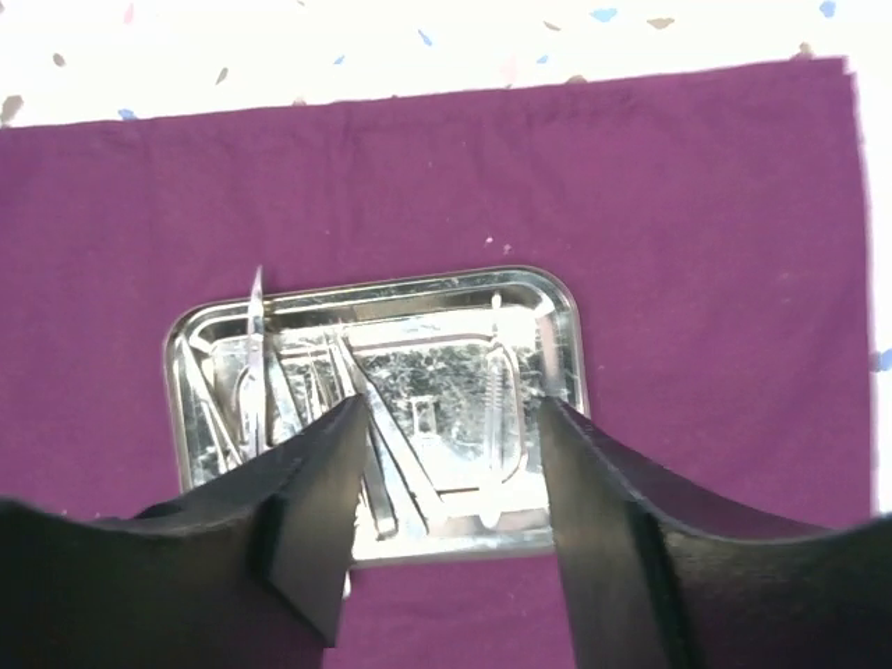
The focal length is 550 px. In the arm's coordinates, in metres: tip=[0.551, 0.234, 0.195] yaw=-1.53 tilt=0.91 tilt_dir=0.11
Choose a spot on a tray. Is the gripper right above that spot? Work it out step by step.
Tray: pixel (448, 383)
Going straight down, the gripper lands at: (484, 382)
Error right in the image ≈ -0.022 m
Error up in the image ≈ -0.001 m
Image right, in the arm's axes = (cos(yaw), sin(yaw)) = (cos(-1.53), sin(-1.53)) = (0.041, -0.999)
Image up, in the arm's axes = (-sin(yaw), cos(yaw)) = (0.999, 0.041)
Move = error right × image right + error up × image up = -0.022 × (0.041, -0.999) + (-0.001) × (0.999, 0.041) = (-0.002, 0.022) m
Goal = tip + move = (0.551, 0.234) + (-0.002, 0.022) = (0.549, 0.256) m
Length of the move = √((-0.002)² + 0.022²) = 0.022 m
Lined up (within 0.02 m)? 0.022 ≥ 0.02, so no
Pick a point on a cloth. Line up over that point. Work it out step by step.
Cloth: pixel (691, 202)
Going straight down, the gripper lands at: (484, 382)
Error right in the image ≈ 0.117 m
Error up in the image ≈ 0.100 m
Image right, in the arm's axes = (cos(yaw), sin(yaw)) = (cos(-1.53), sin(-1.53)) = (0.041, -0.999)
Image up, in the arm's axes = (-sin(yaw), cos(yaw)) = (0.999, 0.041)
Move = error right × image right + error up × image up = 0.117 × (0.041, -0.999) + 0.100 × (0.999, 0.041) = (0.105, -0.113) m
Goal = tip + move = (0.551, 0.234) + (0.105, -0.113) = (0.656, 0.121) m
Length of the move = √(0.105² + (-0.113)²) = 0.154 m
Already lined up (within 0.02 m)? 0.154 ≥ 0.02, so no
